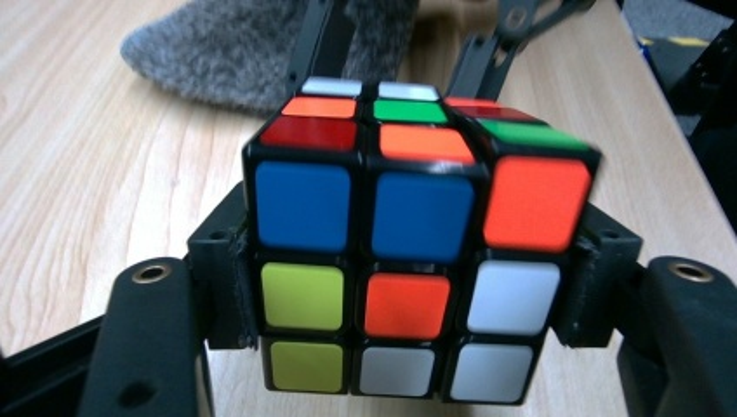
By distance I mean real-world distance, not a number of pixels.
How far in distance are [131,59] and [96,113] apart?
1.47 inches

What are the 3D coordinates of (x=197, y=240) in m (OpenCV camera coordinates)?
(-0.028, 0.005, 0.063)

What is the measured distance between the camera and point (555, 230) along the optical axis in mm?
64

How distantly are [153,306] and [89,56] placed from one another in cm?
24.6

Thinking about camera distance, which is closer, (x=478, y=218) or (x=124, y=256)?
(x=478, y=218)

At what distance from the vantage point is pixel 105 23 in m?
0.247

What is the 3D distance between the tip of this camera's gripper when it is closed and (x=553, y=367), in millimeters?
69

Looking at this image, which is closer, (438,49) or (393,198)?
(393,198)

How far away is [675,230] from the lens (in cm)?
14.8

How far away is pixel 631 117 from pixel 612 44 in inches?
2.38

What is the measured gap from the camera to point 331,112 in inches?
3.03

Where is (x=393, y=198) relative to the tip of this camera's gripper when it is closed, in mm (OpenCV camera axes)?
(-6, -8, -51)

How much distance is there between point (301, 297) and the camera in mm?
69

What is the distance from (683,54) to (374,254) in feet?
5.113

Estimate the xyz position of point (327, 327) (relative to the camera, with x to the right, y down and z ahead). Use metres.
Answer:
(-0.007, 0.023, 0.072)

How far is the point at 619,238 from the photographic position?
6.5 centimetres

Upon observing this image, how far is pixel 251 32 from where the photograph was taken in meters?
0.180

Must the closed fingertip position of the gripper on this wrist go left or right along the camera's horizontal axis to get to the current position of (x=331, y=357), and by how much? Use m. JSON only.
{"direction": "left", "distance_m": 0.018}

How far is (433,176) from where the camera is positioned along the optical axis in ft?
0.197

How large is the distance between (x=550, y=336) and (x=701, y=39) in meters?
1.596

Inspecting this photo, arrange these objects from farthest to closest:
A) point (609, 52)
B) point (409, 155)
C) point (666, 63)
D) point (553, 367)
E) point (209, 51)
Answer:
point (666, 63) > point (609, 52) > point (209, 51) > point (553, 367) > point (409, 155)

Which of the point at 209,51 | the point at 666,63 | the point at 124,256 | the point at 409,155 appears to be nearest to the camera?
the point at 409,155

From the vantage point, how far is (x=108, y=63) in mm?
222

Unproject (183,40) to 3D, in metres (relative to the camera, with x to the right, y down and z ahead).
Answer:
(-0.089, -0.081, 0.181)

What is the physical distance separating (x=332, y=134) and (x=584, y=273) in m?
0.052

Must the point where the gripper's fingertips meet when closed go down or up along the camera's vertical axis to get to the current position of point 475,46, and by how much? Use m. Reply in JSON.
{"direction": "up", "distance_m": 0.055}

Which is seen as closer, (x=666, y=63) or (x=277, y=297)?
(x=277, y=297)
